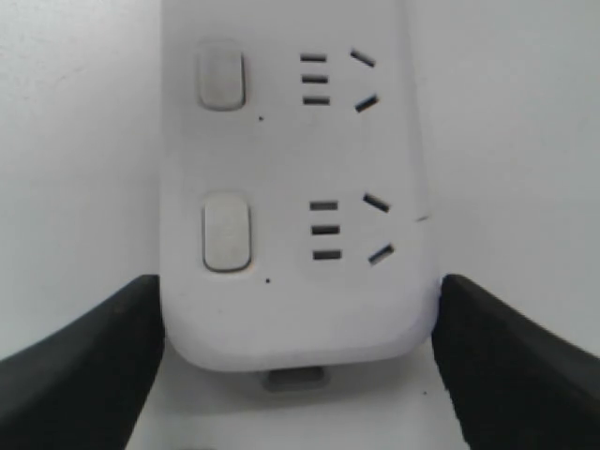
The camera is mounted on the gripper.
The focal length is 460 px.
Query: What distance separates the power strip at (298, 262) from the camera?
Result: Along the camera's viewing axis, the power strip at (298, 262) is 4.4 inches out.
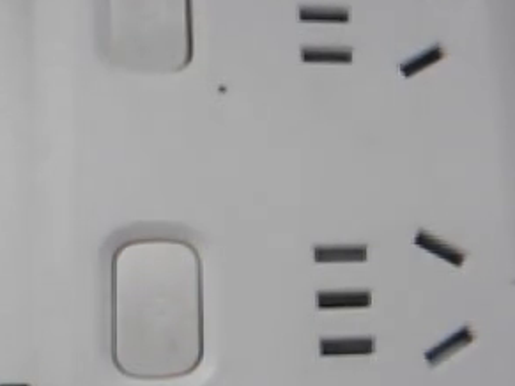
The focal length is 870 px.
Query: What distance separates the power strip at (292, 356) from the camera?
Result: Along the camera's viewing axis, the power strip at (292, 356) is 4.4 inches out.
